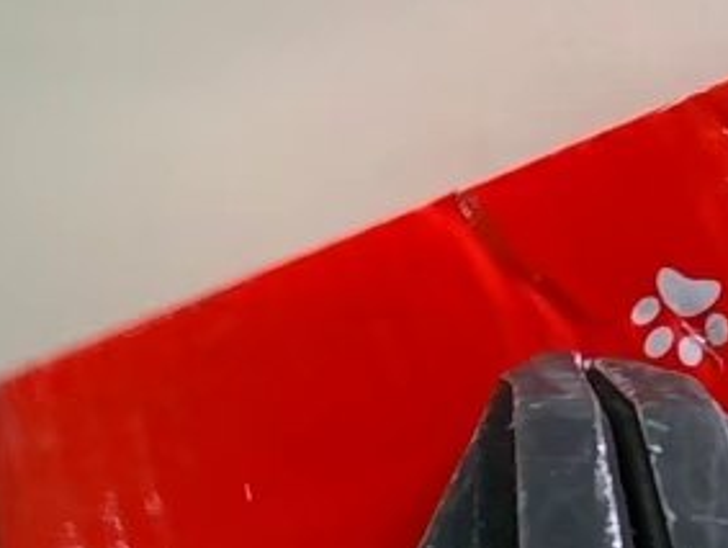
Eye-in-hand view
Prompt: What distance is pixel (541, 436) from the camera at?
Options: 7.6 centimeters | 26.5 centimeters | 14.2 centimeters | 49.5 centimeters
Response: 7.6 centimeters

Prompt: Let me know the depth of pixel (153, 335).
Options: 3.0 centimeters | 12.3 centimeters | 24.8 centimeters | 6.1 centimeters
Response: 12.3 centimeters

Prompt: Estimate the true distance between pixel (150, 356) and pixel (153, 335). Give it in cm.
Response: 0.3 centimeters

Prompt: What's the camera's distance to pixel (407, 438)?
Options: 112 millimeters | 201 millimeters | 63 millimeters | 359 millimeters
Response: 112 millimeters

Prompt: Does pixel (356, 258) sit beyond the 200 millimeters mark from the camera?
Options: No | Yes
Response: No

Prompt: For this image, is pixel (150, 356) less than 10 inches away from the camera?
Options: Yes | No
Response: Yes

